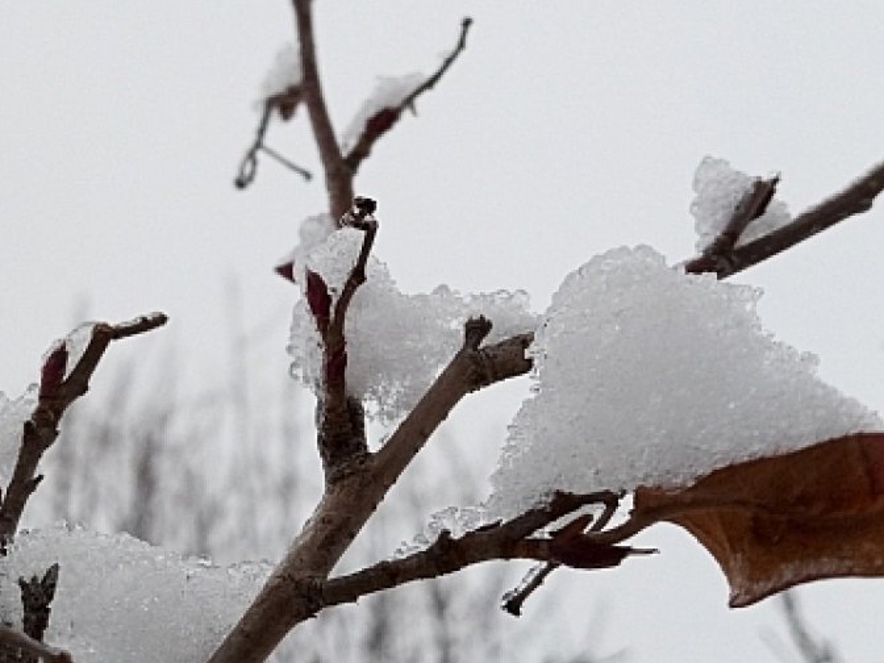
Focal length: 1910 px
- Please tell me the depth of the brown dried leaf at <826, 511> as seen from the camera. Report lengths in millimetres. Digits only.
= 224
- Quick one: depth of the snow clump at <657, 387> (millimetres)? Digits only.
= 239
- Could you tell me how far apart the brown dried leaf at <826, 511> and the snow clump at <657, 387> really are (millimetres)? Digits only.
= 26
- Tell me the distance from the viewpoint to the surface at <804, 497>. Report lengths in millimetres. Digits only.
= 225
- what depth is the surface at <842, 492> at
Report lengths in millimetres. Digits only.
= 223
